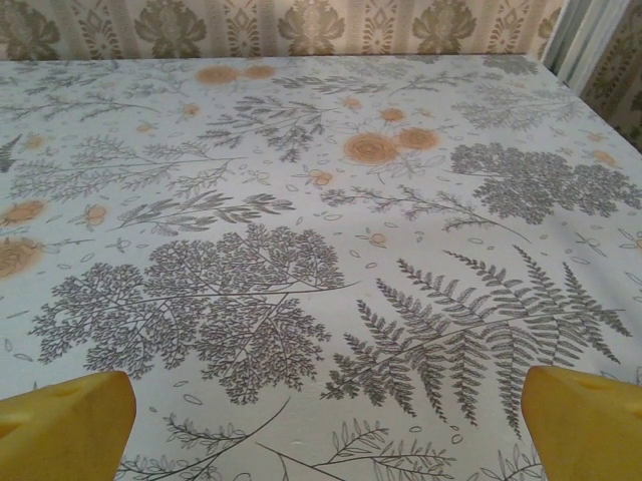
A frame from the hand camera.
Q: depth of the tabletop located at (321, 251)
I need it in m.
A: Roughly 0.228 metres from the viewpoint.
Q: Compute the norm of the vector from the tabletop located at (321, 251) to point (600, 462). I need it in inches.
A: Around 6.7 inches, point to point.
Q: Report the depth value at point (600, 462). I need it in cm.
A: Roughly 7.0 centimetres.
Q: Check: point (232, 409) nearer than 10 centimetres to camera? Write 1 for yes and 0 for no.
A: 0
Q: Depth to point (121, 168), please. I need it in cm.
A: It's 27.4 centimetres away.
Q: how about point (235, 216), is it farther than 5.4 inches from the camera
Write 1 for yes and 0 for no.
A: 1
